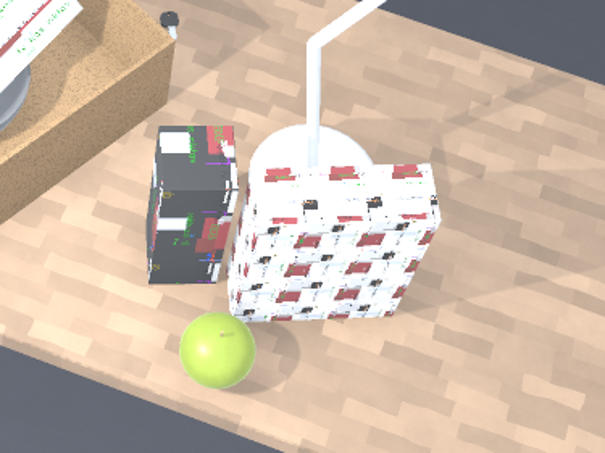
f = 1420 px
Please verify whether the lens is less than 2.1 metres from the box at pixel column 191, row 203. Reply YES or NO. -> YES
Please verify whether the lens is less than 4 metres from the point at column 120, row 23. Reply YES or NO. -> YES
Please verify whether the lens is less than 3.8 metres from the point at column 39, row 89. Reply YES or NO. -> YES
